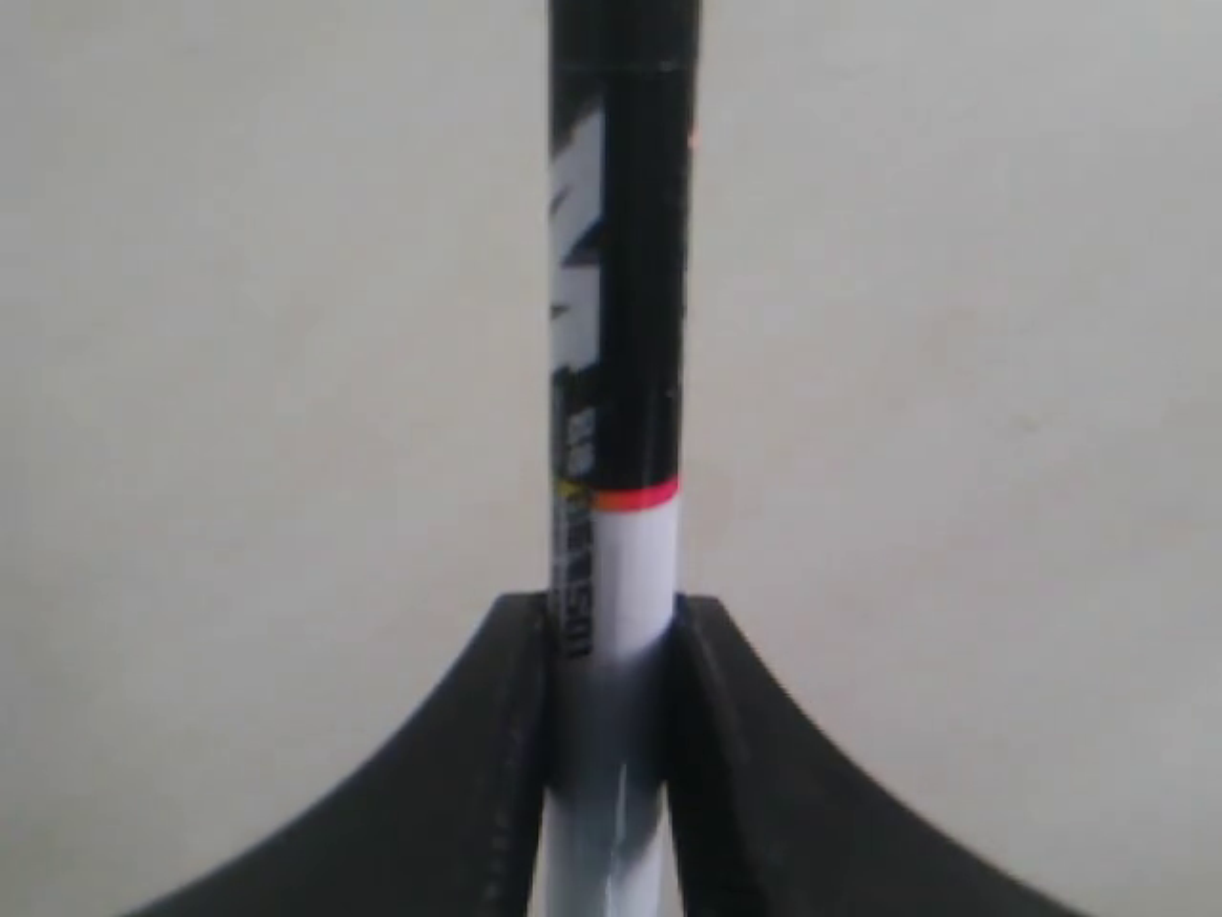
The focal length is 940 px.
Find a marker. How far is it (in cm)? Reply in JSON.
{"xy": [621, 52], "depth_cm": 8.8}
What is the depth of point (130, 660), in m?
0.193
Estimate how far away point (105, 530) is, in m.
0.187
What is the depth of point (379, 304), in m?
0.188
